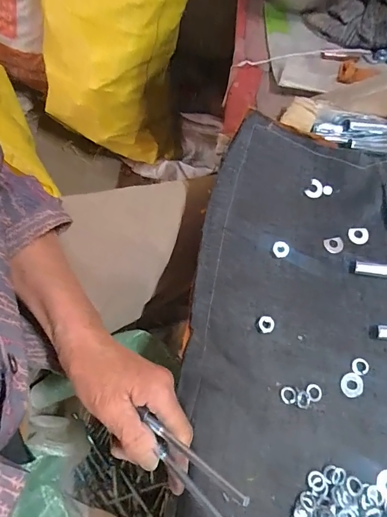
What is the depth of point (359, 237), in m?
0.363
